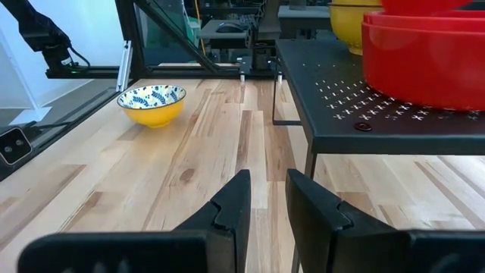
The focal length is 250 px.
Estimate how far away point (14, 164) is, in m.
0.35
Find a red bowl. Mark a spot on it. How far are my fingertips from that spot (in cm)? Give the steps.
Where the fingertips would meet: at (269, 179), depth ≈ 10.9 cm
Red bowl: at (425, 64), depth ≈ 14.2 cm
Forward = object depth - fingertip depth = 14.2 - 10.9 = 3.3 cm
Right of the fingertips ≈ 9.4 cm
Down from the fingertips ≈ -6.1 cm
Total distance = sqrt(forward^2 + right^2 + down^2) = sqrt(3.3^2 + 9.4^2 + (-6.1)^2) = 11.7 cm
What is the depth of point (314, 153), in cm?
13.5
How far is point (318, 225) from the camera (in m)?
0.07
